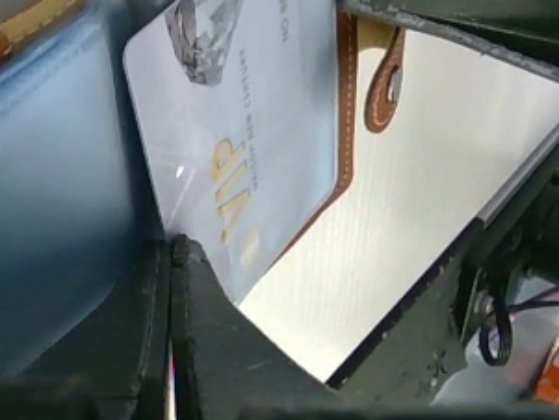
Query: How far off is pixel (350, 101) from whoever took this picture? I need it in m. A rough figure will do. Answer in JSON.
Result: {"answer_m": 0.20}
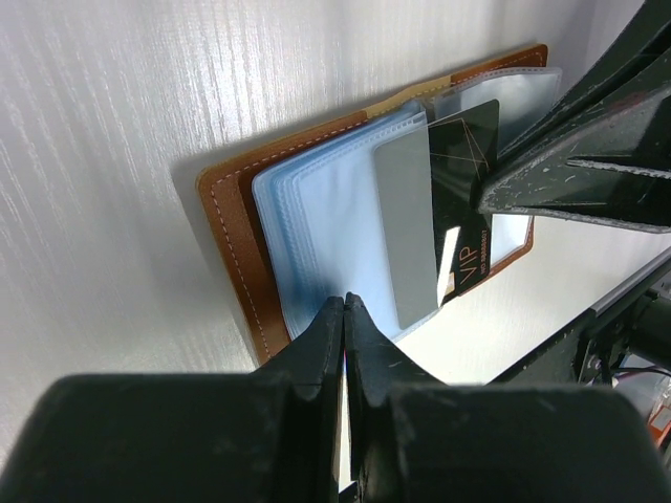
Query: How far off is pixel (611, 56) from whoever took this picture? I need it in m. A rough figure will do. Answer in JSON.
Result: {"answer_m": 0.15}
